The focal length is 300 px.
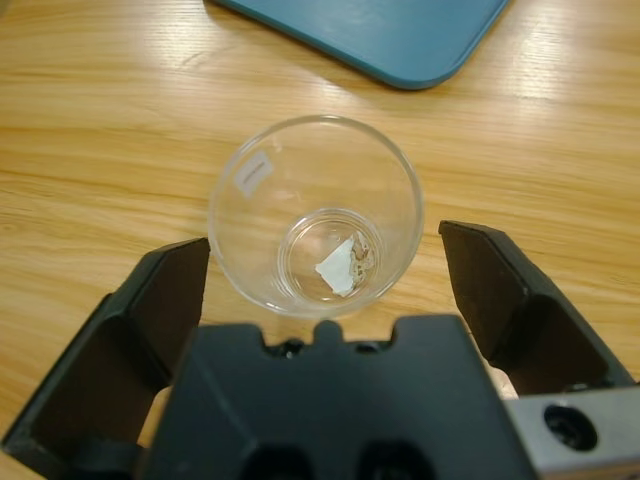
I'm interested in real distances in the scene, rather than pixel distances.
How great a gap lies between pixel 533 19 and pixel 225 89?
225 millimetres

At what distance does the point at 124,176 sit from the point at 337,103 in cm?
16.0

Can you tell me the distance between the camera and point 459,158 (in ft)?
0.608

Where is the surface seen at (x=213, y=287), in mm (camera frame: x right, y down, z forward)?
(-71, 18, 185)

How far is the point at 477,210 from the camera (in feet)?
0.579

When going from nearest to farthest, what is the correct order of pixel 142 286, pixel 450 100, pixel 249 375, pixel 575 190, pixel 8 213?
pixel 249 375, pixel 142 286, pixel 575 190, pixel 450 100, pixel 8 213

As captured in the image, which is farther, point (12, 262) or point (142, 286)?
point (12, 262)

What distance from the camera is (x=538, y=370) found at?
0.076 m

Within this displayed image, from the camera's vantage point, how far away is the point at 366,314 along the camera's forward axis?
170mm

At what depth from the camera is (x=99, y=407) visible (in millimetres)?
66

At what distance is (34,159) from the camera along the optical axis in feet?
0.743

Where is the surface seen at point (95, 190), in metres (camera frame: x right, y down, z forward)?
(-0.167, -0.050, 0.213)

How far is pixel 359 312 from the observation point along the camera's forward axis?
171 mm

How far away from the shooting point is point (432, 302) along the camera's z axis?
16.8 cm

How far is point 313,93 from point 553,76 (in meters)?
0.159

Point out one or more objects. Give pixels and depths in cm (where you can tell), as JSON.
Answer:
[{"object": "blue tray", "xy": [380, 30], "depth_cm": 20.9}, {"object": "small pale scrap", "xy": [338, 267], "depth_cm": 17.7}, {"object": "clear glass cup", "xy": [314, 216]}]

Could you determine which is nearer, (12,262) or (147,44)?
(12,262)

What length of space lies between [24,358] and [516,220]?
1.062 ft
